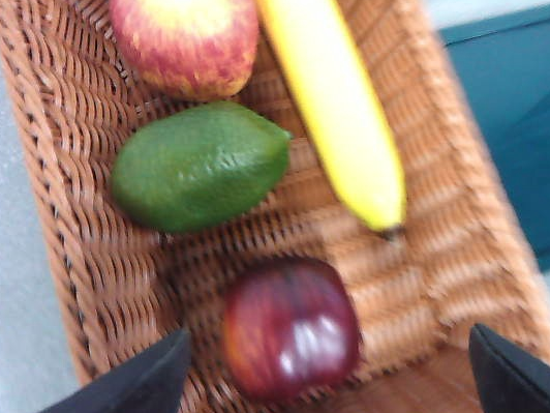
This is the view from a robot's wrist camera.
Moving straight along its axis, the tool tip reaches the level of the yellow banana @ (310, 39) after 14 centimeters.
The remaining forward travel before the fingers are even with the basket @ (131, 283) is 9 centimeters.
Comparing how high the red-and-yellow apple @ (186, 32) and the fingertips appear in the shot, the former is higher.
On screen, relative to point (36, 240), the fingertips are lower.
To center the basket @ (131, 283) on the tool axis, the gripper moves 9 centimeters to the left and 3 centimeters down.
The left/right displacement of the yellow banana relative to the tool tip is 1 centimeter to the left.
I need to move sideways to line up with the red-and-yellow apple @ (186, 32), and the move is 6 centimeters to the left.
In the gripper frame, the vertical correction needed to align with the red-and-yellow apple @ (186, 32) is 8 centimeters up.
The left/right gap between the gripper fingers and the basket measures 9 centimeters to the left.
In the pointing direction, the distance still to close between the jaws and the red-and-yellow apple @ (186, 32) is 12 centimeters.
